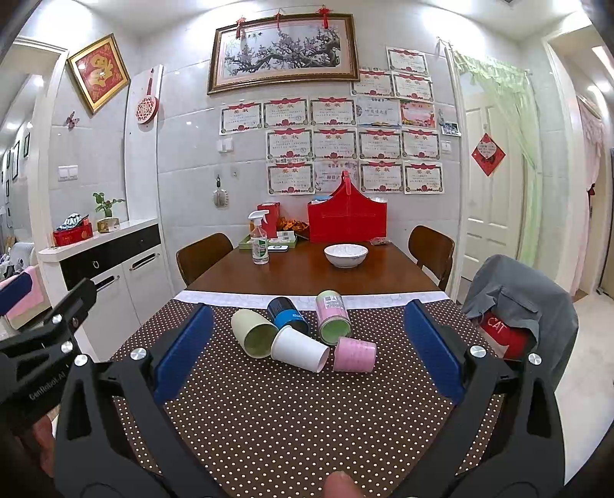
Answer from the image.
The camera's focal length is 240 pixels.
1. Depth to point (377, 315), please. I need it in meters. Number only.
0.56
2. Tell me the distance from the camera to point (387, 141). I need it in meters. Number only.
1.31
3. The framed blossom painting located at (284, 52) is how far from the camera (meters)? Number only.
1.19
4. In this image, which is closer: point (309, 402) or point (185, 69)?
point (309, 402)
